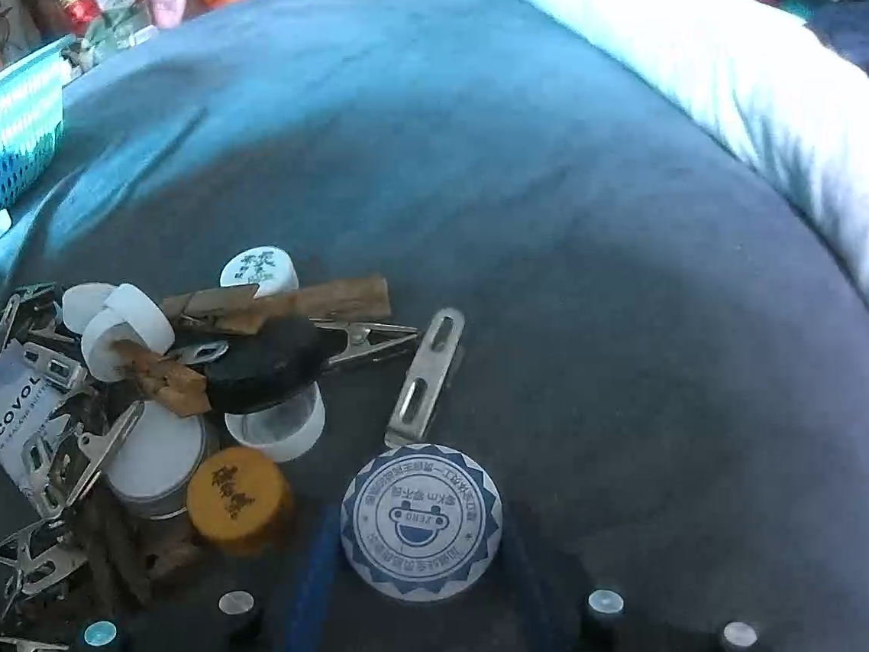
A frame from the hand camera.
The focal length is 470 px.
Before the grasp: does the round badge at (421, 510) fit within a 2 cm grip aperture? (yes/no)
no
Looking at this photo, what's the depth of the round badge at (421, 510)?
roughly 4.6 in
